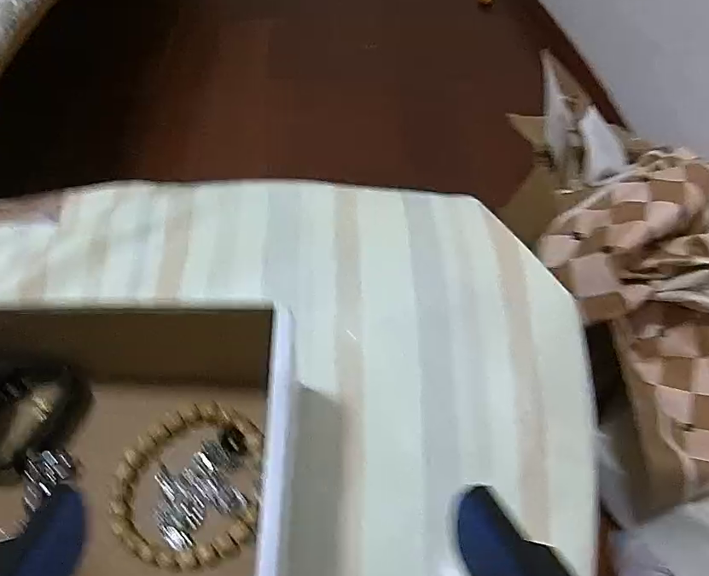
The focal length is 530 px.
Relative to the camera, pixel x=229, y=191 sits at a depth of 31 cm.
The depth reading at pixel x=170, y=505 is 21 cm.
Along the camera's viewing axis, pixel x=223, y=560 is 20 cm out.
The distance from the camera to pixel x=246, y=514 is 20 cm.
